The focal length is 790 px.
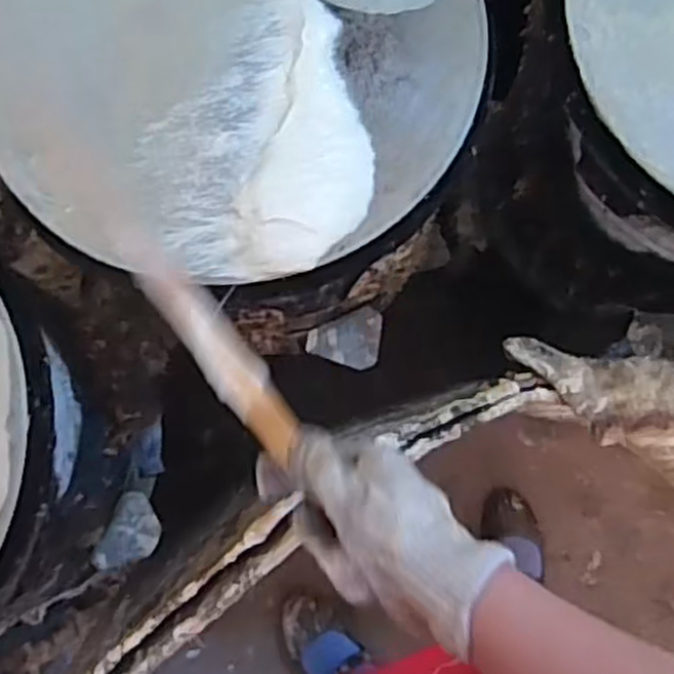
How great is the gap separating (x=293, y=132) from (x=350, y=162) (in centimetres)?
4.5

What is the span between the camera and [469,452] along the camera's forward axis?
4.637 ft

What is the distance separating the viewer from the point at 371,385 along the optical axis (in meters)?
1.422

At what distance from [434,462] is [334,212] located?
0.942 meters

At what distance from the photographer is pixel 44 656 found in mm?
1038

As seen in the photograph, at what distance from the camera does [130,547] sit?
83.1 cm

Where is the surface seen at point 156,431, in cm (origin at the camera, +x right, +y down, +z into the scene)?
(-21.0, 10.4, 93.3)

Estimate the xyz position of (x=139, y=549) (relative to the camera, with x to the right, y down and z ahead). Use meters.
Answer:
(-0.204, 0.212, 0.836)

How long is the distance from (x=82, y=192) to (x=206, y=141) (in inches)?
3.70

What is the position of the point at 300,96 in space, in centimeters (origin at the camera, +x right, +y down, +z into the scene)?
(-2.7, -17.4, 54.9)

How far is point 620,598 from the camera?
4.455ft

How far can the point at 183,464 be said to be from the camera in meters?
1.269

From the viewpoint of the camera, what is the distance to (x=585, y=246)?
0.762 meters

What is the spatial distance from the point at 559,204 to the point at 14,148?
0.481 metres

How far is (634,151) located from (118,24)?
389 millimetres

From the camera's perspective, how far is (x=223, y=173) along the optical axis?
54.8 centimetres

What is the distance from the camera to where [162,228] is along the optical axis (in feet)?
1.784
